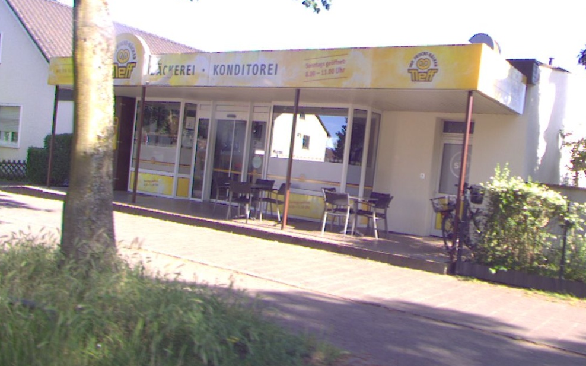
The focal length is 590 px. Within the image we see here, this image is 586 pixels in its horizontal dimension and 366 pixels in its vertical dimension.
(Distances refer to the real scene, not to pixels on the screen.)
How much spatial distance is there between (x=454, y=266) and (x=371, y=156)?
182 inches

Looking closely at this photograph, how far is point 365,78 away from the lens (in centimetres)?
1026

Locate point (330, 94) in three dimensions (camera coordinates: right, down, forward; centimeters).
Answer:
(75, -165, 1142)

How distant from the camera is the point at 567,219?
7758mm

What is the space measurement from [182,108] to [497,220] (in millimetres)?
9356

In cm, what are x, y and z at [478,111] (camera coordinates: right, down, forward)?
(373, -138, 1143)

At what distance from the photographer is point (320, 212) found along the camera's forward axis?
42.7 feet

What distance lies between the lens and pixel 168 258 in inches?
344

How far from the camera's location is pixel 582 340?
5695mm

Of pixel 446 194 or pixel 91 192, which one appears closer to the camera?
pixel 91 192

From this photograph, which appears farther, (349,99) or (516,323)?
(349,99)

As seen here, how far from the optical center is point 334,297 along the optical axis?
6992 mm

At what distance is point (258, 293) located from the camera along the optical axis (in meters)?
6.83

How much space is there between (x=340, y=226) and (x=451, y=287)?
3982mm

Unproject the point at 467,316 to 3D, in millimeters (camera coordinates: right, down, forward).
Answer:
(1983, 1459, 6408)

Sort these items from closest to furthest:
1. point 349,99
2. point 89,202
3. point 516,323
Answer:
point 89,202
point 516,323
point 349,99

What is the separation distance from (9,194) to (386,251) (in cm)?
1111

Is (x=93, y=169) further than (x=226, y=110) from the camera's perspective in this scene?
No

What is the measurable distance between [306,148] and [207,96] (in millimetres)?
2773

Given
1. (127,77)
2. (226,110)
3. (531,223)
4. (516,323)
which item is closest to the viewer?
(516,323)

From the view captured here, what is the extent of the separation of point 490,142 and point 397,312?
615cm

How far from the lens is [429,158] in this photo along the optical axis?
12.3 meters

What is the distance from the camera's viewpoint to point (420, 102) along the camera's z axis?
1094cm
